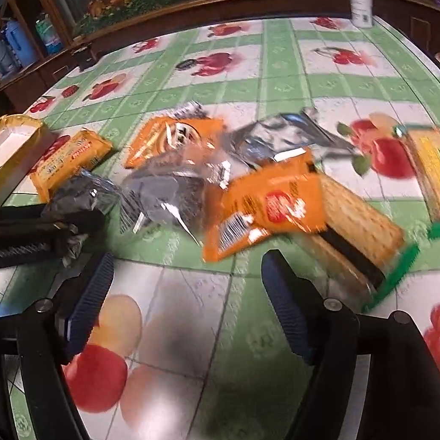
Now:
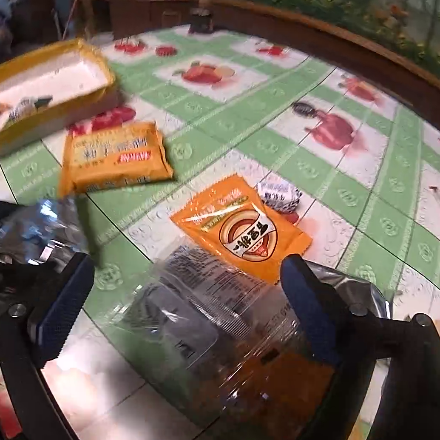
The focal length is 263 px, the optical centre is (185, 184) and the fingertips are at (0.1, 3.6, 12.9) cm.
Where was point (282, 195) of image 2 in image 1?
[186, 109]
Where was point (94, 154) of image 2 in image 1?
[54, 167]
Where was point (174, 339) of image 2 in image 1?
[156, 198]
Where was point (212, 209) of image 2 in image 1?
[145, 142]
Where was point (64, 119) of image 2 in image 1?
[21, 168]
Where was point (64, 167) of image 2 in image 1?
[38, 190]
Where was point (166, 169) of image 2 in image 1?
[106, 144]
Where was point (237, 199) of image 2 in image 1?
[158, 127]
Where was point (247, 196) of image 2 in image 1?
[163, 122]
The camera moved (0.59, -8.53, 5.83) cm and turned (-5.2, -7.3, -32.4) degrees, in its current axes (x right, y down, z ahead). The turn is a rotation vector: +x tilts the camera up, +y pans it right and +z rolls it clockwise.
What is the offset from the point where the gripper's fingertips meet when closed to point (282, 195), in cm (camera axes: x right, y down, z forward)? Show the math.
In image 1: (186, 109)
Lens distortion: small
With the camera's turn undone = (186, 109) rotated by (5.2, 7.3, 32.4) degrees = (267, 104)
Shift in y = 104 - 195 = -91 px
Pixels from centre = 104 - 184 = -80 px
Depth = (focal length * move down - pixels from centre * move ahead) / shift = (263 * (-8.53) - (-80) * 5.83) / (-91) = (-2243.39 - (-466.4)) / (-91) = -1776.99 / (-91) = 19.5 cm
Right of the camera ≈ 7.5 cm
Down from the camera ≈ 0.8 cm
Offset = (right, down, depth) - fingertips = (7.5, 0.8, 19.5) - (0.1, 3.6, 12.9) = (7.4, -2.8, 6.6) cm
Between the fingers? no
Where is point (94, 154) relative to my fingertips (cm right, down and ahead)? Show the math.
In image 1: (54, 167)
Lens distortion: too large to triangulate
Estimated depth ≈ 22.3 cm
Right of the camera ≈ -8.2 cm
Down from the camera ≈ -2.7 cm
Offset = (right, down, depth) - fingertips = (-8.2, -2.7, 22.3) - (0.1, 3.6, 12.9) = (-8.3, -6.3, 9.4) cm
Between the fingers? no
